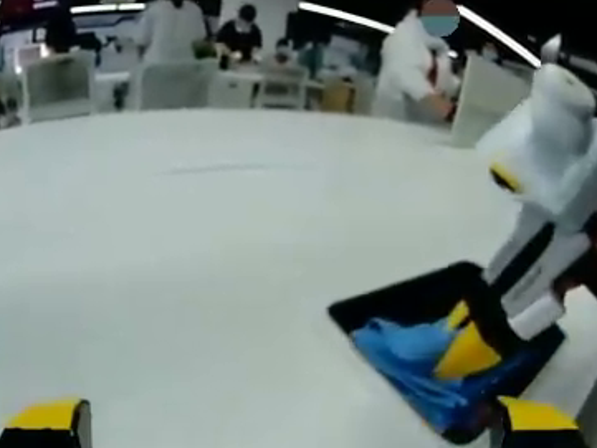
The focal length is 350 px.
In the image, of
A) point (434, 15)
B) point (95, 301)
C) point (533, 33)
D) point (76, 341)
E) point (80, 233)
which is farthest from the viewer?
point (533, 33)

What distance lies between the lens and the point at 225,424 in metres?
0.179

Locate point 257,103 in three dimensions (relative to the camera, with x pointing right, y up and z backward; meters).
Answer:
(-0.374, 1.129, -3.128)

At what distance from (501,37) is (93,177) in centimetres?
501.9

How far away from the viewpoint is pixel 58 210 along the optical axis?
0.377 meters

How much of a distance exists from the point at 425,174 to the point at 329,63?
3.749m

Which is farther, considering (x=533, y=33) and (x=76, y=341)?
(x=533, y=33)

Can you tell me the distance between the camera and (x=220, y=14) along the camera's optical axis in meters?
3.366

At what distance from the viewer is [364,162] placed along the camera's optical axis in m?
0.760

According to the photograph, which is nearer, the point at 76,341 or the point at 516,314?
the point at 516,314

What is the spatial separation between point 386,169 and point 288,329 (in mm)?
556

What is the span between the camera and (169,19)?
2.104 metres

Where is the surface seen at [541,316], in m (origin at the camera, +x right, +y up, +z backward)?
(0.136, -0.049, -0.156)

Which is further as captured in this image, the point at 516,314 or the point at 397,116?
the point at 397,116

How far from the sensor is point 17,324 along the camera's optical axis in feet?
0.669

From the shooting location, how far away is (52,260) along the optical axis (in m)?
0.286

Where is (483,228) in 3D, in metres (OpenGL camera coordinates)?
(0.309, -0.004, -0.528)

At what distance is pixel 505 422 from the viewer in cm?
8.0

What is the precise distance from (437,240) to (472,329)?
275 mm

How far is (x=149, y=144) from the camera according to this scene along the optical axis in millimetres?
670

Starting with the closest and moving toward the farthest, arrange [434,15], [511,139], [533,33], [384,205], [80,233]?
[511,139]
[80,233]
[384,205]
[434,15]
[533,33]

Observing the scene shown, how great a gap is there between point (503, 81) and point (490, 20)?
3658mm

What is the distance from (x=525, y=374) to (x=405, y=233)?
25.2 cm
